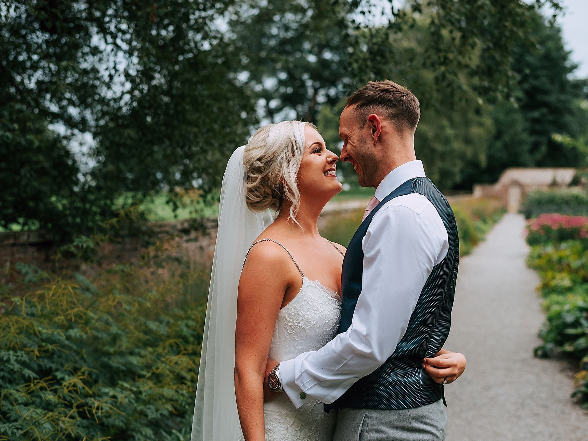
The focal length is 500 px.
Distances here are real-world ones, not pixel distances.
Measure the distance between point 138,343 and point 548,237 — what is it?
14.7 m

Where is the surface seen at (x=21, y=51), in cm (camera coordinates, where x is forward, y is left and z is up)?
(473, 254, 157)

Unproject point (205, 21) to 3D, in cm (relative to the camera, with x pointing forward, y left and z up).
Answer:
(549, 96, 217)

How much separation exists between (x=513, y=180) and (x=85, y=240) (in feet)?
162

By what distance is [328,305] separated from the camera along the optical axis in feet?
6.43

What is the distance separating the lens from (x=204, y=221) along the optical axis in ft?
20.6

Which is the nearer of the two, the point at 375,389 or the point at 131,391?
the point at 375,389

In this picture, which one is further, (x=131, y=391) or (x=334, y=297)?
(x=131, y=391)

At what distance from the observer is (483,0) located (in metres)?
4.67

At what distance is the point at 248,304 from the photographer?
6.03ft

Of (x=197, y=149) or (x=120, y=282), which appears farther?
(x=197, y=149)

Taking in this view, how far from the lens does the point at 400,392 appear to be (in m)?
1.66

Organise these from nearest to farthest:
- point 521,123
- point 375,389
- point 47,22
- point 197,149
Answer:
point 375,389 < point 47,22 < point 197,149 < point 521,123

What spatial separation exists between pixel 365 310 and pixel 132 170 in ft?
15.0

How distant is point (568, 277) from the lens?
32.3ft

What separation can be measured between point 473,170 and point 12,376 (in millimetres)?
55686

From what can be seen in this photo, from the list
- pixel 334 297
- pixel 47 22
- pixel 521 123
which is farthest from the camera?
pixel 521 123

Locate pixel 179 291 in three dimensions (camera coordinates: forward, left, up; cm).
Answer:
(491, 111, -69)

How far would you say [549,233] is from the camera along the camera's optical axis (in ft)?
49.9

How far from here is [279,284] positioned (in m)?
1.87

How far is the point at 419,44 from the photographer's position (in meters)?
19.7

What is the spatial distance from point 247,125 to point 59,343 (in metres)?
3.64

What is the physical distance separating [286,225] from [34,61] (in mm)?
3828
